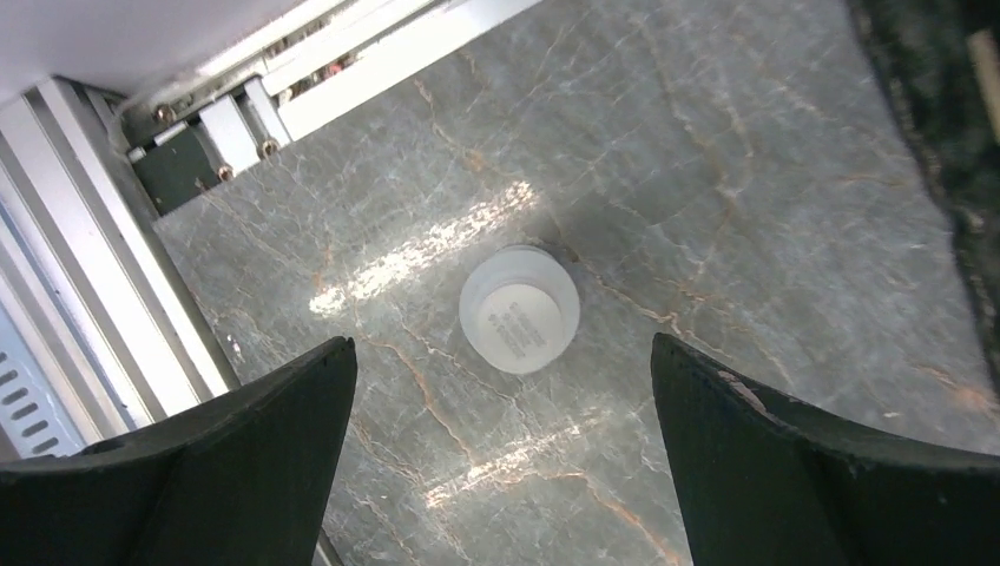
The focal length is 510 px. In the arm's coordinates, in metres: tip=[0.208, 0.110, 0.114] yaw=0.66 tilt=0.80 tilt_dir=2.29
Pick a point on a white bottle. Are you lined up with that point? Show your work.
White bottle: pixel (519, 301)
Spot straight below the gripper: (503, 342)
Gap right in the image ≈ 0.005 m
Gap up in the image ≈ 0.013 m
Image right, in the arm's axes = (cos(yaw), sin(yaw)) = (cos(0.66), sin(0.66)) = (0.790, 0.613)
Image up, in the arm's axes = (-sin(yaw), cos(yaw)) = (-0.613, 0.790)
Move = gap right × image right + gap up × image up = 0.005 × (0.790, 0.613) + 0.013 × (-0.613, 0.790) = (-0.004, 0.013) m
Goal = tip + move = (0.208, 0.110) + (-0.004, 0.013) = (0.204, 0.123) m
Length of the move = √((-0.004)² + 0.013²) = 0.014 m
Lined up (within 0.02 m)? 0.014 < 0.02, so yes
